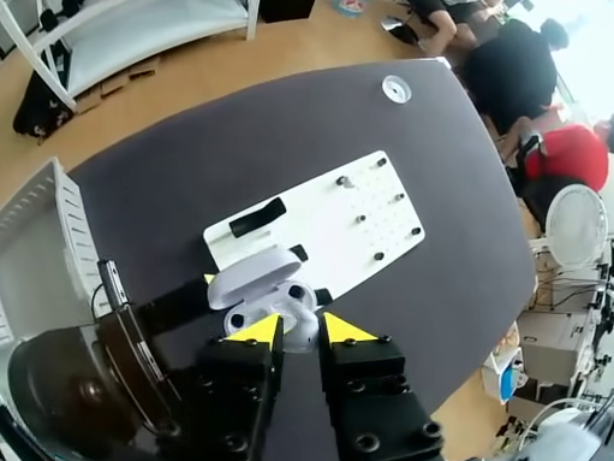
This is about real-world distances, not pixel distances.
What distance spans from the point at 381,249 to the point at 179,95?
49.01 inches

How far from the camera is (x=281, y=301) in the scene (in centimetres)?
12.1

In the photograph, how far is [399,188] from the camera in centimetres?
38.2

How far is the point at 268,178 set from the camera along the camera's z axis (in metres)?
0.337

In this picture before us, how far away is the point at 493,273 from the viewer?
432mm

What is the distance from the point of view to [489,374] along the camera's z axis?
104.6 cm

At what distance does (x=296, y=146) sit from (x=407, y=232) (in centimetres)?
21.4

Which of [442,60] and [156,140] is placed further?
[442,60]

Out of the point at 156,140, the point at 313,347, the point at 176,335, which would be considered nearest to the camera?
the point at 313,347

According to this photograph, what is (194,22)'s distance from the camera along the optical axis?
3.088 ft

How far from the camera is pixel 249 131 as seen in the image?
13.34 inches

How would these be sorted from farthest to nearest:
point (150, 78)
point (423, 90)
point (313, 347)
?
point (150, 78) → point (423, 90) → point (313, 347)

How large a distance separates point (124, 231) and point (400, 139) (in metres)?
0.459

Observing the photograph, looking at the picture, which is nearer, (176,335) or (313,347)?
(313,347)

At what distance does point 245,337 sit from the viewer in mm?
88

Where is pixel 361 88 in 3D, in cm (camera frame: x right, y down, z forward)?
(9.7, -25.5, 40.0)

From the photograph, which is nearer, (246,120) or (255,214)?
(255,214)

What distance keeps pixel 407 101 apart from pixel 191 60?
4.171 ft

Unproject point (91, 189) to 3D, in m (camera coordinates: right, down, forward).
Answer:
(-0.316, -0.058, 0.270)

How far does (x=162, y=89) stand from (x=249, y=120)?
111.6 centimetres

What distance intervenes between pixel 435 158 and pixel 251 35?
137.3 centimetres

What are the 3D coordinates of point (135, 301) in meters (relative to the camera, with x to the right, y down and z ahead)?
(-0.226, 0.095, 0.271)

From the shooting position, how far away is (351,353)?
0.078m
